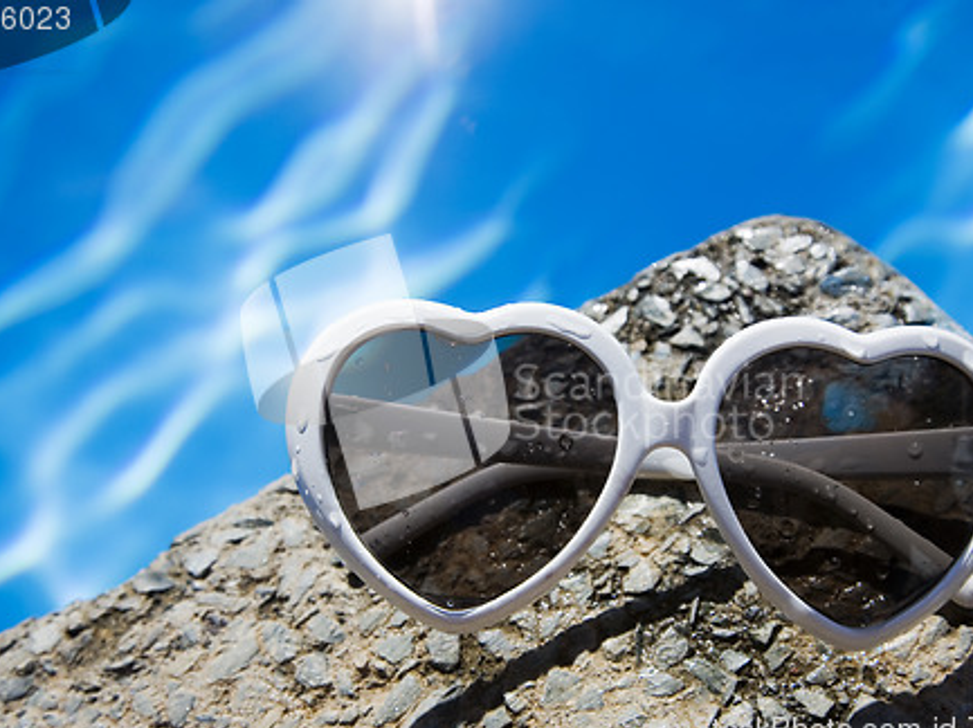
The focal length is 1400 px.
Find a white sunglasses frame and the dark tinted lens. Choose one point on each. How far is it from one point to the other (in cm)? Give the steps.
White sunglasses frame: at (643, 441), depth ≈ 27.7 cm
Dark tinted lens: at (468, 455), depth ≈ 27.8 cm
Gap across the image ≈ 3.5 cm
Depth gap = 27.8 - 27.7 = 0.1 cm
Distance = √(gap across the image² + depth gap²) = √(3.5² + 0.1²) = 3.5 cm
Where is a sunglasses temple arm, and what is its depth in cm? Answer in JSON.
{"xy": [852, 511], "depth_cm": 27.3}
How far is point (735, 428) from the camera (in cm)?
27.7
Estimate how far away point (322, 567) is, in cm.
31.4
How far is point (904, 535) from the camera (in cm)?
27.4
